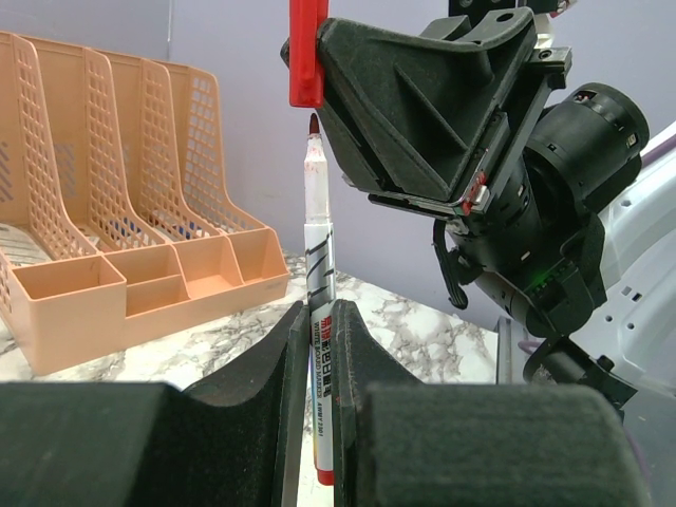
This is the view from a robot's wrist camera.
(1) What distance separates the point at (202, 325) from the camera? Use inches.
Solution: 20.6 in
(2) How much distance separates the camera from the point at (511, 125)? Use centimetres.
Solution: 19.2 cm
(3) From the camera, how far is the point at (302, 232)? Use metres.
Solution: 0.798 m
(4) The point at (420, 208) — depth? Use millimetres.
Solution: 193 mm
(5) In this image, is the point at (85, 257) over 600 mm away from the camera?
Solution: nope
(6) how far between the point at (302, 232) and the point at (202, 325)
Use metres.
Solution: 0.322 m
